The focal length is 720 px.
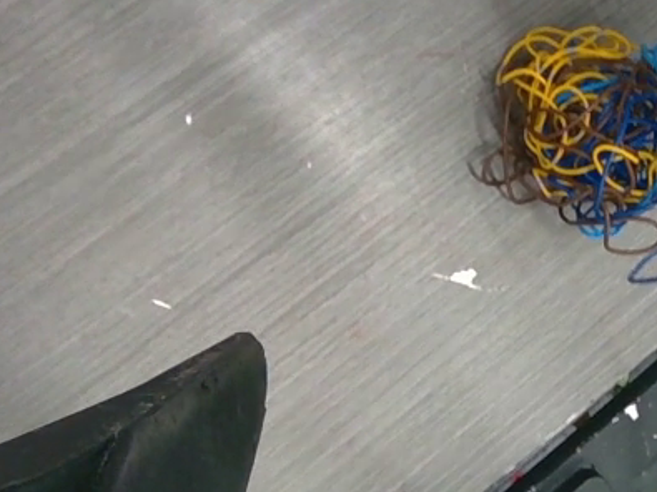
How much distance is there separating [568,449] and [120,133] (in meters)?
0.25

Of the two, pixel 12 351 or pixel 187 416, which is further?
pixel 12 351

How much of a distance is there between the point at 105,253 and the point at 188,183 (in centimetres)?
3.8

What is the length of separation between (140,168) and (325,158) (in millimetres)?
65

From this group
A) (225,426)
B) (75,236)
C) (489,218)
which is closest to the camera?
(225,426)

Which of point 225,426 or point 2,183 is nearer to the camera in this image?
point 225,426

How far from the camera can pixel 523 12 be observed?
11.14 inches

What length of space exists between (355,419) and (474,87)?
15.0cm

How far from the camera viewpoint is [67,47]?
0.26 m

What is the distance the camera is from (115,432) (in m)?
0.10

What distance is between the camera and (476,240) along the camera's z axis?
304mm

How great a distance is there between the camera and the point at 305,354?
30.2 cm

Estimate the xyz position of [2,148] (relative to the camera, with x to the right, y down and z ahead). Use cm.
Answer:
(-10.5, -3.2, 26.2)

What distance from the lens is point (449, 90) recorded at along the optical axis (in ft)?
0.94

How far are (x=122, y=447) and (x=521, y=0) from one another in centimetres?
24.6

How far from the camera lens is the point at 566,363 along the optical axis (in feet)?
1.08

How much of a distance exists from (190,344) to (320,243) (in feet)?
0.21

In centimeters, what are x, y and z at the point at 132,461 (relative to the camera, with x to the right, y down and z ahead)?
(-2.4, 2.7, 9.7)

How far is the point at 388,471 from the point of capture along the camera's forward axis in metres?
0.32

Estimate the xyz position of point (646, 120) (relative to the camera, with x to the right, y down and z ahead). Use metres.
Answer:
(0.121, -0.048, 0.258)

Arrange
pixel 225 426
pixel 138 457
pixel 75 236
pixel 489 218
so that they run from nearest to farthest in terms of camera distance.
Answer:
1. pixel 138 457
2. pixel 225 426
3. pixel 75 236
4. pixel 489 218

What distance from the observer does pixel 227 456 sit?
0.13 m
